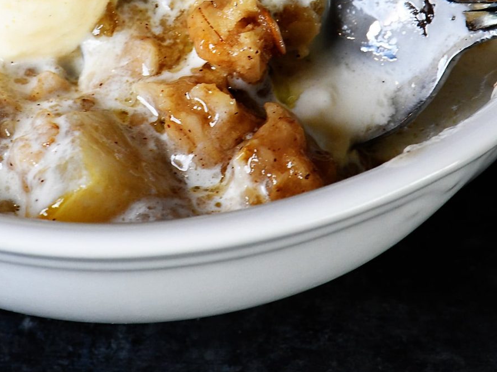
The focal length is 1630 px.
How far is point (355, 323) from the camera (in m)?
0.27
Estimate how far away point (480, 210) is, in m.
0.29
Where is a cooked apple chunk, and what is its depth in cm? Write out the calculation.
Position in the image: (106, 171)
Endpoints: (63, 176), (168, 164)
Size in the image = sqrt((168 - 63)^2 + (176 - 164)^2) = 106 px
Actual size ≈ 1.6 cm
Depth = focal length * actual size / size in the image = 1630 * 1.6 / 106 = 24.6 cm
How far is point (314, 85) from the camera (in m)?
0.28
